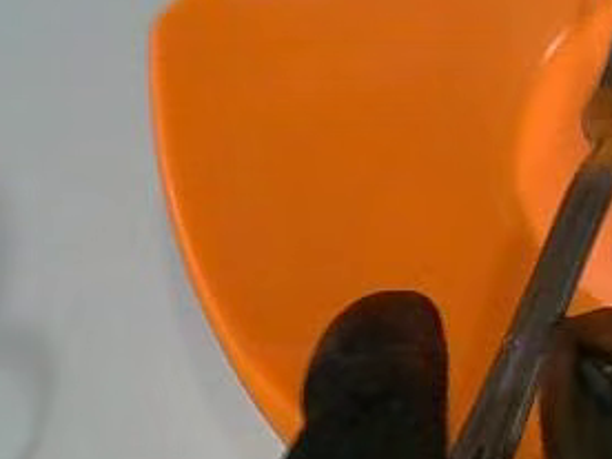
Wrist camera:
the depth at the spot at pixel <262, 386>? Tell me briefly.
Somewhere near 13.7 cm.
the depth at the spot at pixel <282, 378>? Tell me briefly.
Somewhere near 13.7 cm.
the depth at the spot at pixel <535, 329>? Tell me briefly.
Somewhere near 11.8 cm.
